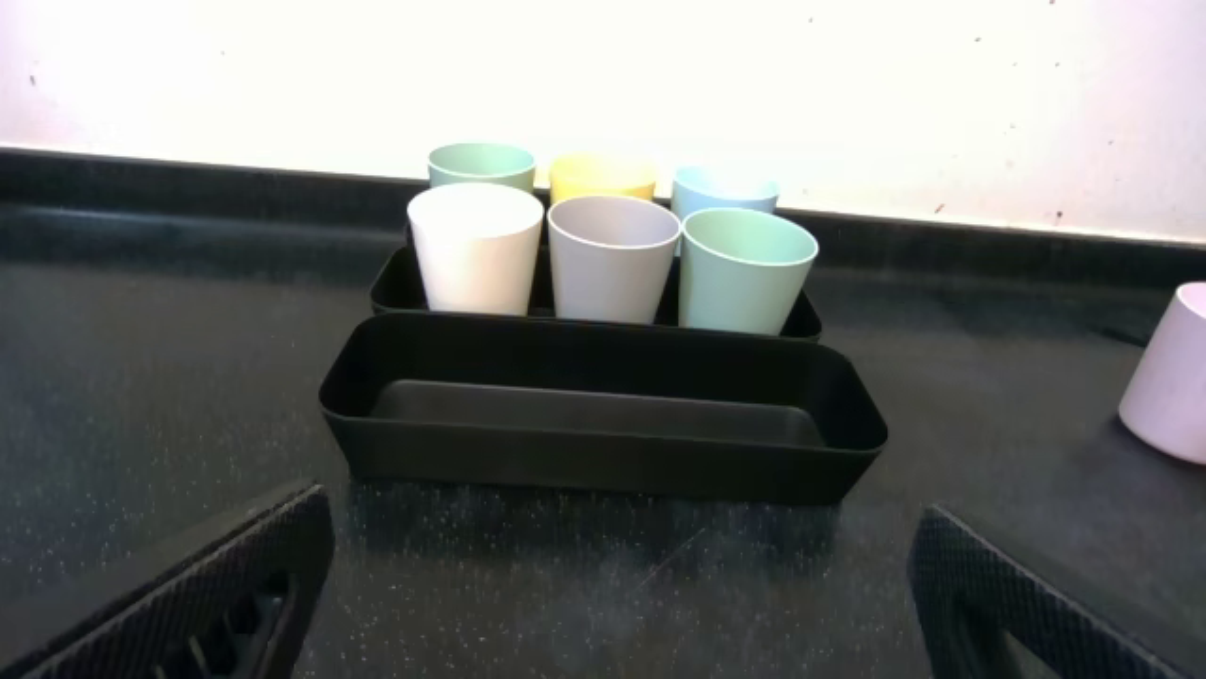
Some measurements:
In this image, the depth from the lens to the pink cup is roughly 33 centimeters.
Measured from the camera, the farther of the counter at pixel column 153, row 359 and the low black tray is the counter.
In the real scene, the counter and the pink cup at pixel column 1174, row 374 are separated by 58 centimeters, point to point.
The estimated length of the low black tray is 26 centimeters.
